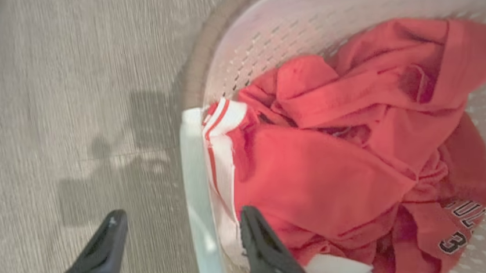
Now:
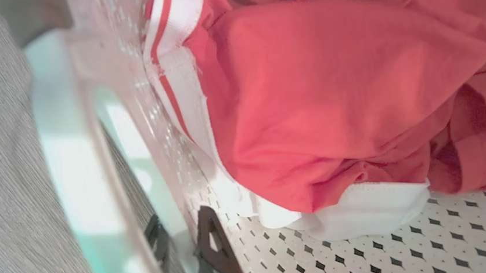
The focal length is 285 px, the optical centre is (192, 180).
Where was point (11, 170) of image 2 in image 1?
[32, 214]
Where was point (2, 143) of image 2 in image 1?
[37, 184]
